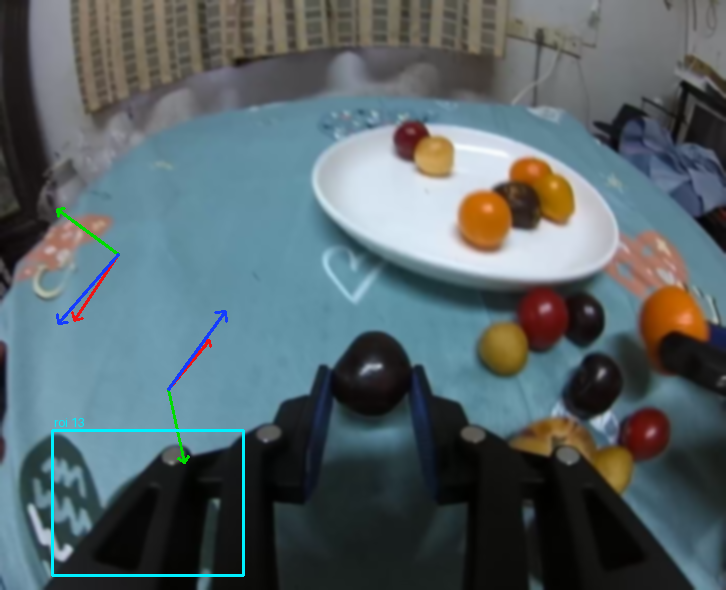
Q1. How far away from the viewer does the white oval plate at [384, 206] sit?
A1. I'd say 0.248 metres.

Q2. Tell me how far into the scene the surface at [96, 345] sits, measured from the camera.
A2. Close to 0.155 metres.

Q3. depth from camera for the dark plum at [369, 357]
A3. About 0.110 metres.

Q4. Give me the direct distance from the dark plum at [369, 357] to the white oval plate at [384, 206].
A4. Straight line: 0.167 metres.

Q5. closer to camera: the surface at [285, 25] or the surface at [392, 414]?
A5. Should be the surface at [392, 414].

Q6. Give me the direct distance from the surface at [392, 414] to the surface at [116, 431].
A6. roughly 0.147 metres

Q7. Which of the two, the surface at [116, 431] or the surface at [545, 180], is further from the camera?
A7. Farther: the surface at [545, 180]

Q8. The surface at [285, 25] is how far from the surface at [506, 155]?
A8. About 0.727 metres.

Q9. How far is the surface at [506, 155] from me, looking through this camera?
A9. Looks like 0.302 metres.

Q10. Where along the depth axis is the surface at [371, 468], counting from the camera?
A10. Approximately 0.119 metres.

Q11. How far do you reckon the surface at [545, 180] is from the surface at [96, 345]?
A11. It comes to 0.360 metres.

